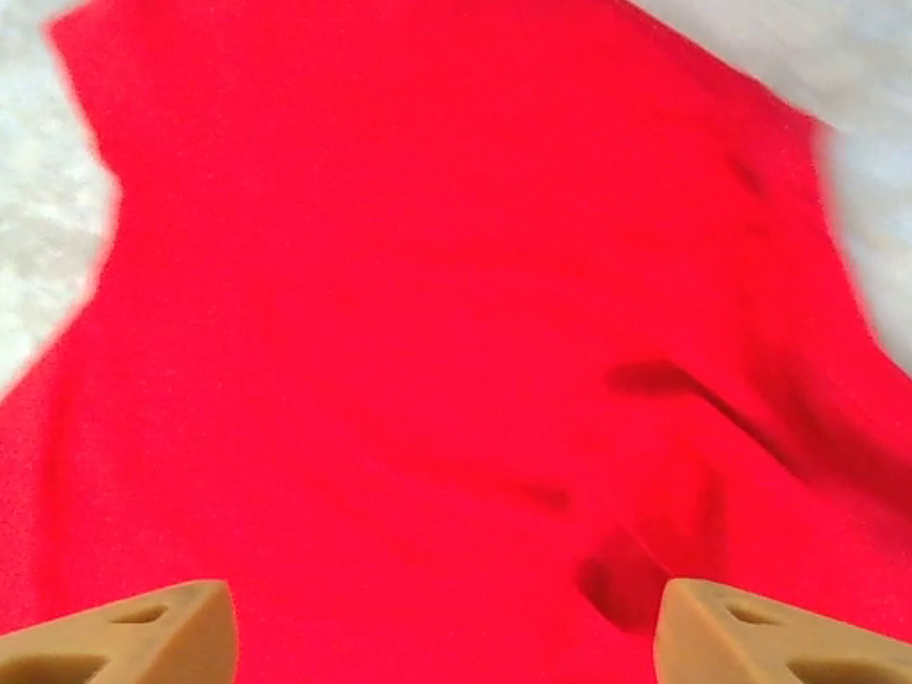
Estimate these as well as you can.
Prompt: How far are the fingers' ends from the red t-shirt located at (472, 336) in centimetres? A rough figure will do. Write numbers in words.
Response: nineteen centimetres

